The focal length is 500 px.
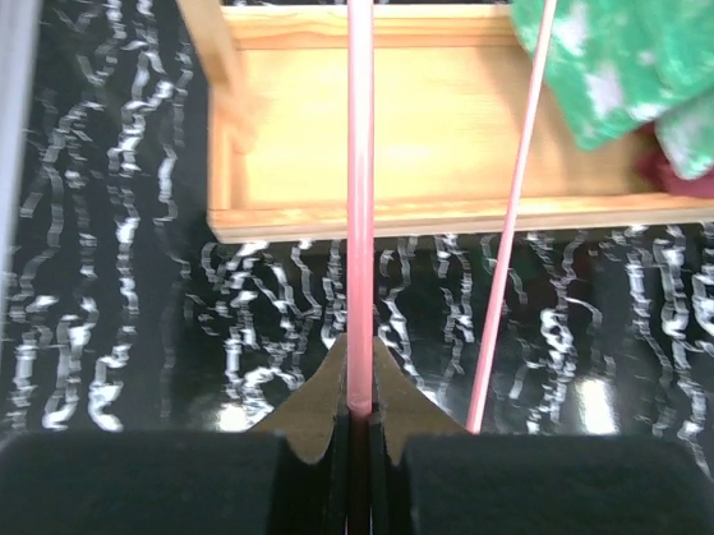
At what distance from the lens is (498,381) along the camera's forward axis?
0.477 metres

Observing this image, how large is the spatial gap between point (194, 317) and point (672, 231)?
0.506m

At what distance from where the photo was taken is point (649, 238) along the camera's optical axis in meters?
0.522

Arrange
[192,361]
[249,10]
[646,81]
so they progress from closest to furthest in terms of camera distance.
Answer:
[646,81] → [192,361] → [249,10]

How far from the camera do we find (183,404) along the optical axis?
0.459m

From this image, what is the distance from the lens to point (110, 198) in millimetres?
507

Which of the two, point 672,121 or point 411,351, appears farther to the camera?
point 411,351

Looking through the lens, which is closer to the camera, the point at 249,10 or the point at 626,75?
the point at 626,75

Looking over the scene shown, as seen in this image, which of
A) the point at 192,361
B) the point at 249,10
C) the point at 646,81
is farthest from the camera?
the point at 249,10

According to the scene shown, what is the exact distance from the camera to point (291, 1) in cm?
57.9

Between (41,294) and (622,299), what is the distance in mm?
577

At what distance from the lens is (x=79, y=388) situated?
0.459 meters

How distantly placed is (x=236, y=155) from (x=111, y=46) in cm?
20.2

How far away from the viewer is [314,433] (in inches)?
2.98

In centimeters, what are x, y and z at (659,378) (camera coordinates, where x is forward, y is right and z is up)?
(48.3, 30.4, -11.1)

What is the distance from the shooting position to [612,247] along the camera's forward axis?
0.518 m

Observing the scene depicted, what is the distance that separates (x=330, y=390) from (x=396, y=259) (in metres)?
0.409

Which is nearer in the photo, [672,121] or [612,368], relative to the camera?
[672,121]

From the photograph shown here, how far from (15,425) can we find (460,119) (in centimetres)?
52.7

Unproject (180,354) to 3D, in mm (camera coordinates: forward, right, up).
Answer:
(471, -166, -82)

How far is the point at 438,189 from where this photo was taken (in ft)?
1.708

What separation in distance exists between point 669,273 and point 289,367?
1.334 feet

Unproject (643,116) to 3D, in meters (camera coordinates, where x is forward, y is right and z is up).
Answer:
(0.376, 0.219, 0.116)
